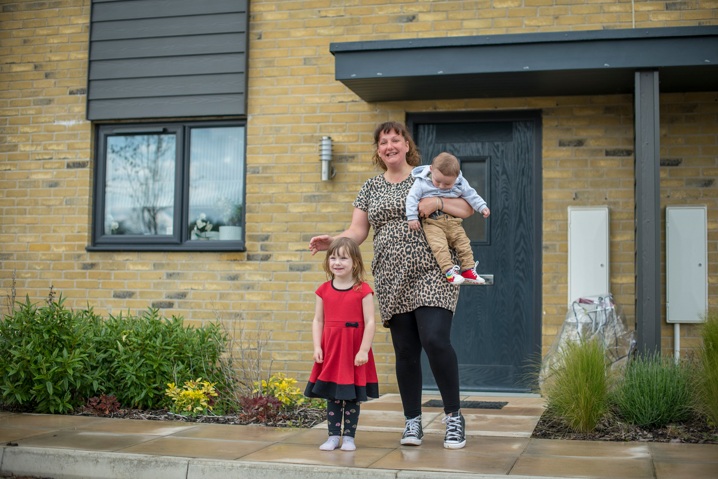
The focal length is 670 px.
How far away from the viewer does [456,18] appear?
5.94 metres

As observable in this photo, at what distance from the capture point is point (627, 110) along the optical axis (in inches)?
224

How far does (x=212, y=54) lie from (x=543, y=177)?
10.9ft

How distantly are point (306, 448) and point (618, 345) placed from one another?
2748 millimetres

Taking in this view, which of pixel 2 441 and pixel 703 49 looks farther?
pixel 703 49

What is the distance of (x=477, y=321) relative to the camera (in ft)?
19.3

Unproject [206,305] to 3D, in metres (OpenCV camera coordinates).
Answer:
(-1.44, 0.62, 6.30)

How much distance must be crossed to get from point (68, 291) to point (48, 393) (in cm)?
207

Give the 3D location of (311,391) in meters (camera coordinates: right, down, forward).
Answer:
(-0.26, 0.82, 3.60)

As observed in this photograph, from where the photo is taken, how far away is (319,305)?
12.2 ft

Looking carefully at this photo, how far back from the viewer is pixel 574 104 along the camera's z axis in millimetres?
5758

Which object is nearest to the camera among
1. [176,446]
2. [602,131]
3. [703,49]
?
[176,446]

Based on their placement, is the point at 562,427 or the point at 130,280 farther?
the point at 130,280

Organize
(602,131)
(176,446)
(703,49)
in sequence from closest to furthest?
(176,446) → (703,49) → (602,131)

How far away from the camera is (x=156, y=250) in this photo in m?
6.43

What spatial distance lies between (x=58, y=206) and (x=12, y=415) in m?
2.57

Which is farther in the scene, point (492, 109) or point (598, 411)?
point (492, 109)

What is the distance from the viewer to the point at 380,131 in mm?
3758

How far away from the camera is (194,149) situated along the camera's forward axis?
6.56 meters

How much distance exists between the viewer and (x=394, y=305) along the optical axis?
3.59 meters

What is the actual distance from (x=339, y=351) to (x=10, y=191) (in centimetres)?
482

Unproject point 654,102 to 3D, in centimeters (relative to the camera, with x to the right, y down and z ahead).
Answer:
(220, -102, 498)

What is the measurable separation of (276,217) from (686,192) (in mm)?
3547
